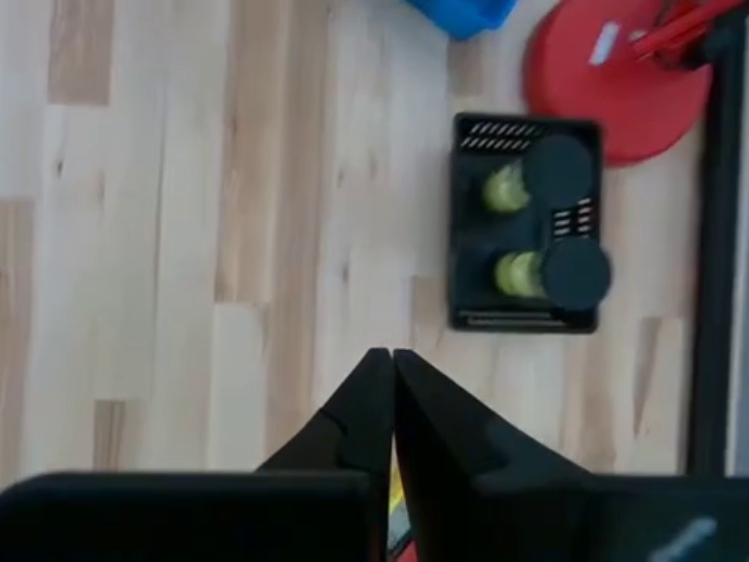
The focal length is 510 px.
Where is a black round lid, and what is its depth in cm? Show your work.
Position in the image: (578, 264)
Opposite edges: (576, 238), (576, 311)
Apparent size = 311 - 238 = 73 px
Physical size ≈ 4.6 cm
Depth = focal length × physical size / apparent size = 510 × 4.6 / 73 = 32.1 cm
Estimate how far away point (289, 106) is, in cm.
39.9
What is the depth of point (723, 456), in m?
0.423
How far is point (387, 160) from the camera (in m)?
0.407
